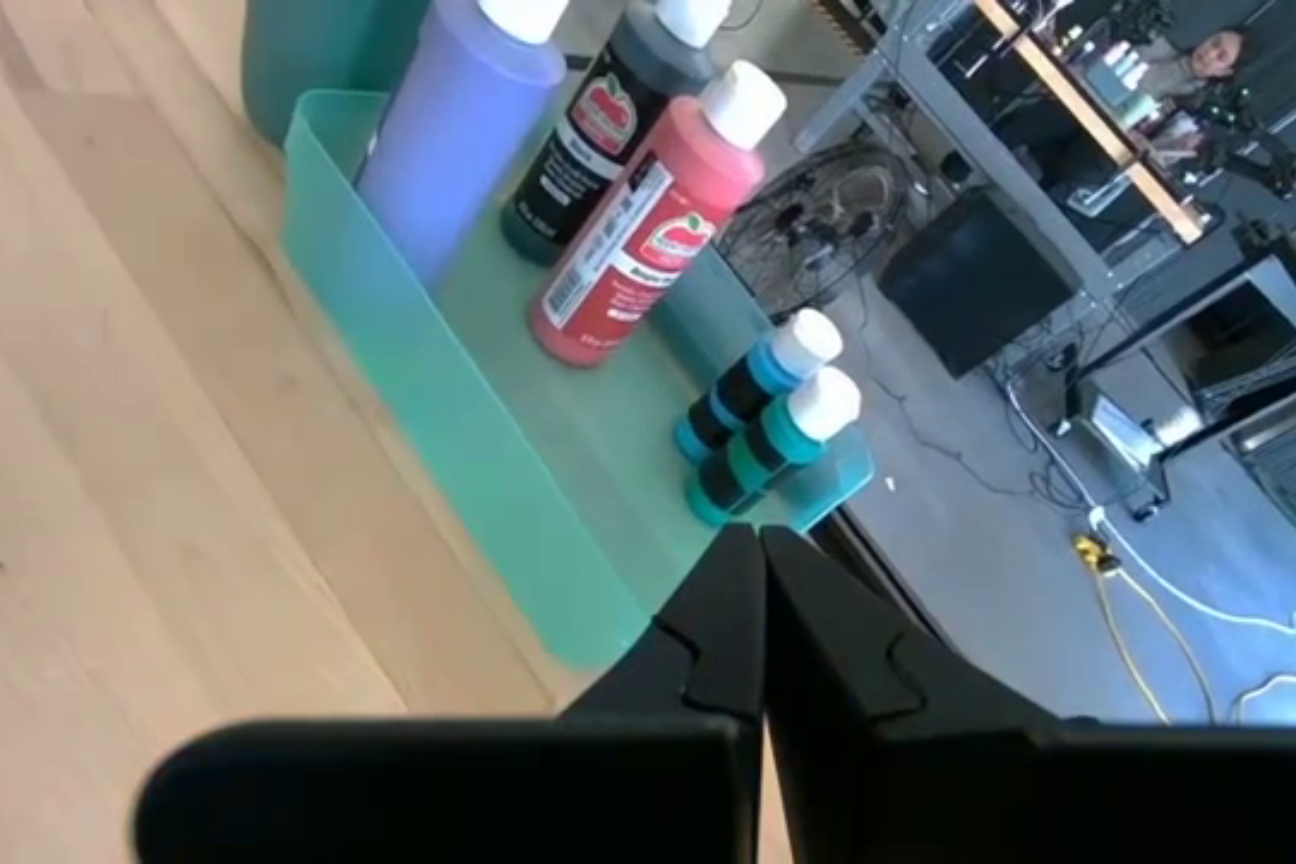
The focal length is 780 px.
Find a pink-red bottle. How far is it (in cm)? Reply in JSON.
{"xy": [690, 178], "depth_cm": 32.0}
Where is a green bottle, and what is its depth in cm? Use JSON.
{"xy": [322, 44], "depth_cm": 31.7}
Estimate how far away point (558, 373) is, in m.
0.395
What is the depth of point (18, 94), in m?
0.301
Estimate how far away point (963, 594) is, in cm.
204.6
